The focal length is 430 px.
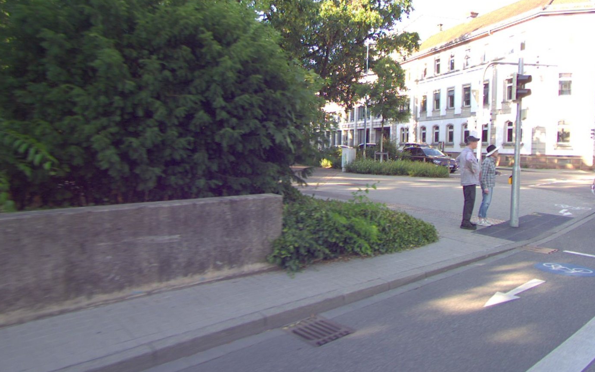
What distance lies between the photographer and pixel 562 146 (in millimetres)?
34075

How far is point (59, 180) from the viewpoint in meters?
5.39

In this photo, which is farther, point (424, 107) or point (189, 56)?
point (424, 107)

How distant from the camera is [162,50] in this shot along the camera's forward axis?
4.99m

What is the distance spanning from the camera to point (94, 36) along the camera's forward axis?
519 cm

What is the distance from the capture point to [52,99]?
4508 mm

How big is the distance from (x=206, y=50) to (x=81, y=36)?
139 centimetres

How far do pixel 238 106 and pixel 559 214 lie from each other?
8.96m

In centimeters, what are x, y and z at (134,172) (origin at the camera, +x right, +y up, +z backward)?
(-187, 16, -487)

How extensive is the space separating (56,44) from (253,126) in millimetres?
2725

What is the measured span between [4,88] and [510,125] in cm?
3995

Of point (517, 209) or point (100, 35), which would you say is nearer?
point (100, 35)

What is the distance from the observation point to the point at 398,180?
58.0 ft

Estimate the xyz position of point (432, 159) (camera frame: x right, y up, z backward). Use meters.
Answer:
(7.96, 1.55, -25.44)

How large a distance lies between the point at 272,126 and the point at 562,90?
3610cm

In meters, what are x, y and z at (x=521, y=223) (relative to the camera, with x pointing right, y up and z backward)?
(4.71, -0.74, -9.20)

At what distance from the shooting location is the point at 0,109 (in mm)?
4430

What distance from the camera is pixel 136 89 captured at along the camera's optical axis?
476 cm

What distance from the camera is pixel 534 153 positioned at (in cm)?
3511

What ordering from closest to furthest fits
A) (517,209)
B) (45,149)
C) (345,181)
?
1. (45,149)
2. (517,209)
3. (345,181)

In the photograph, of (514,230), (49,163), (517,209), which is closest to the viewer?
(49,163)

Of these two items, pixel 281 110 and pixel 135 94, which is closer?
pixel 135 94

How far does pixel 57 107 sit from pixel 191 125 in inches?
57.6
